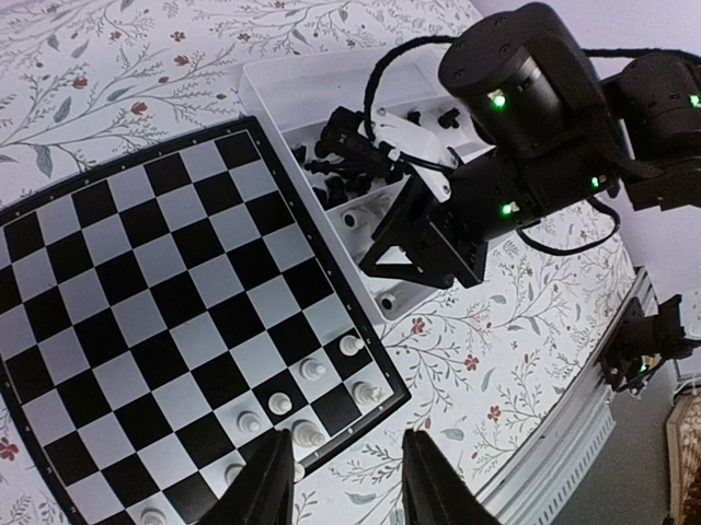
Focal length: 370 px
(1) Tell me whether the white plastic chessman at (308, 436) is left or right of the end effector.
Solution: left
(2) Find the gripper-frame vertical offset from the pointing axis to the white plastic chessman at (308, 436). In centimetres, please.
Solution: down by 13.0
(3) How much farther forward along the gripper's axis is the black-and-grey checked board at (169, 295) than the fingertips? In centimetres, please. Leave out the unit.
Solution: 14.3
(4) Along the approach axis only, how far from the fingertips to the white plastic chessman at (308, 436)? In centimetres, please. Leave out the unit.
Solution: 10.0
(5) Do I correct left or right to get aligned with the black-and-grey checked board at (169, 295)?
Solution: left
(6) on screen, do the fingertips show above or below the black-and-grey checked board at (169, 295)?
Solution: below
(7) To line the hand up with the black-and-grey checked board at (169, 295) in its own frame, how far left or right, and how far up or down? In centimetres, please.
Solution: left by 12.6, down by 4.1
